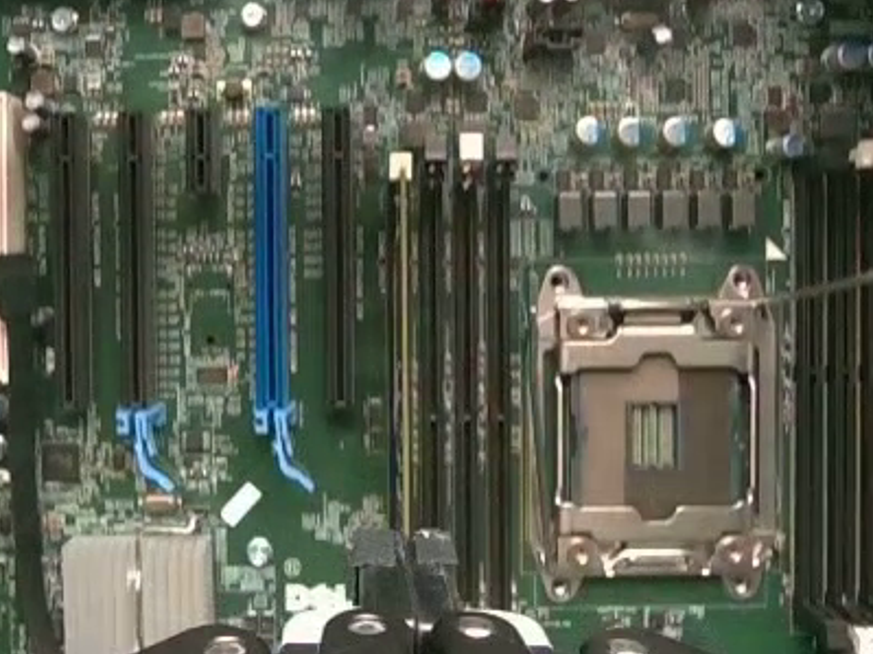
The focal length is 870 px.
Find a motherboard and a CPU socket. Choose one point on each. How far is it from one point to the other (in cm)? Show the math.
Motherboard: pixel (438, 243), depth ≈ 26.0 cm
CPU socket: pixel (653, 436), depth ≈ 26.0 cm
Offset across the image ≈ 8.7 cm
Depth offset = 26.0 - 26.0 = 0.0 cm
Straight-line distance = sqrt(offset across the image^2 + depth offset^2) = sqrt(8.7^2 + 0.0^2) = 8.7 cm
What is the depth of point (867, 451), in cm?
26.0
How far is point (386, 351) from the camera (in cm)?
26.3
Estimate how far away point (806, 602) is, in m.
0.256
